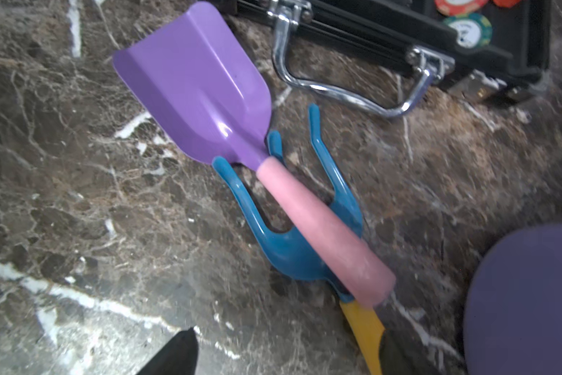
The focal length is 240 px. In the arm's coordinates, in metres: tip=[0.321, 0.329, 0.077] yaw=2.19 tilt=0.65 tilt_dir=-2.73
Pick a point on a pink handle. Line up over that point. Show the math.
Pink handle: pixel (359, 269)
Where the gripper would land: (271, 303)
Gap right in the image ≈ 0.045 m
Gap up in the image ≈ 0.022 m
Image right, in the arm's axes = (cos(yaw), sin(yaw)) = (cos(2.19), sin(2.19)) = (-0.580, 0.814)
Image up, in the arm's axes = (-sin(yaw), cos(yaw)) = (-0.814, -0.580)
Move = gap right * image right + gap up * image up = 0.045 * (-0.580, 0.814) + 0.022 * (-0.814, -0.580) = (-0.044, 0.024) m
Target = tip + move = (0.321, 0.329) + (-0.044, 0.024) = (0.277, 0.353) m
Distance to move = sqrt((-0.044)^2 + 0.024^2) = 0.050 m
Already lined up (within 0.02 m)? 0.050 >= 0.02, so no
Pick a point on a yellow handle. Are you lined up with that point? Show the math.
Yellow handle: pixel (364, 322)
Where the gripper would land: (271, 303)
Gap right in the image ≈ 0.056 m
Gap up in the image ≈ -0.009 m
Image right, in the arm's axes = (cos(yaw), sin(yaw)) = (cos(2.19), sin(2.19)) = (-0.580, 0.814)
Image up, in the arm's axes = (-sin(yaw), cos(yaw)) = (-0.814, -0.580)
Move = gap right * image right + gap up * image up = 0.056 * (-0.580, 0.814) + (-0.009) * (-0.814, -0.580) = (-0.025, 0.051) m
Target = tip + move = (0.321, 0.329) + (-0.025, 0.051) = (0.296, 0.380) m
Distance to move = sqrt((-0.025)^2 + 0.051^2) = 0.057 m
Lined up (within 0.02 m)? 0.057 >= 0.02, so no
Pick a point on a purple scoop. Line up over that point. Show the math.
Purple scoop: pixel (189, 72)
Where the gripper would land: (271, 303)
Gap right in the image ≈ -0.058 m
Gap up in the image ≈ 0.134 m
Image right, in the arm's axes = (cos(yaw), sin(yaw)) = (cos(2.19), sin(2.19)) = (-0.580, 0.814)
Image up, in the arm's axes = (-sin(yaw), cos(yaw)) = (-0.814, -0.580)
Move = gap right * image right + gap up * image up = -0.058 * (-0.580, 0.814) + 0.134 * (-0.814, -0.580) = (-0.075, -0.125) m
Target = tip + move = (0.321, 0.329) + (-0.075, -0.125) = (0.246, 0.204) m
Distance to move = sqrt((-0.075)^2 + (-0.125)^2) = 0.146 m
Already lined up (within 0.02 m)? 0.146 >= 0.02, so no
